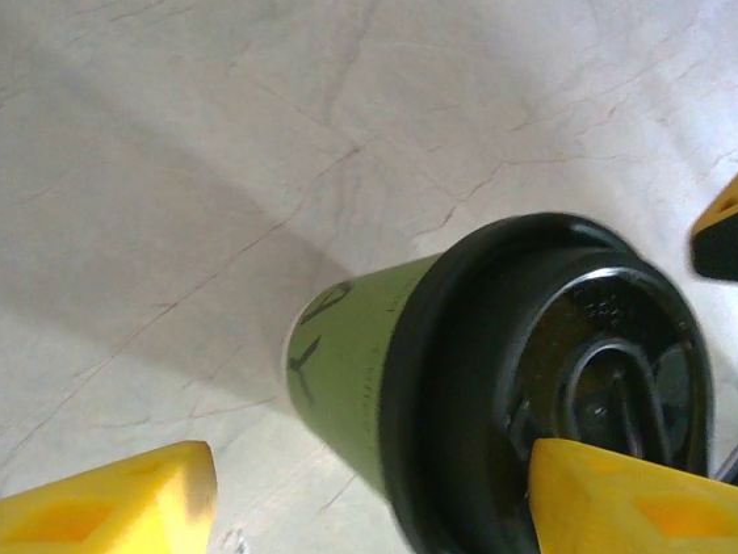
Given pixel (x=465, y=198) and pixel (x=184, y=156), the farther one from the lens is pixel (x=465, y=198).
Between pixel (x=197, y=49) and pixel (x=430, y=550), the one more in the foreground is pixel (x=430, y=550).
In camera coordinates, pixel (x=296, y=171) has a depth of 8.0 inches.
The camera is separated from pixel (x=588, y=373) by 4.1 inches.
Looking through the camera, pixel (x=573, y=105) is about 11.1 inches away.
The 3D distance between pixel (x=465, y=198) and pixel (x=430, y=550) comes to 6.9 inches.
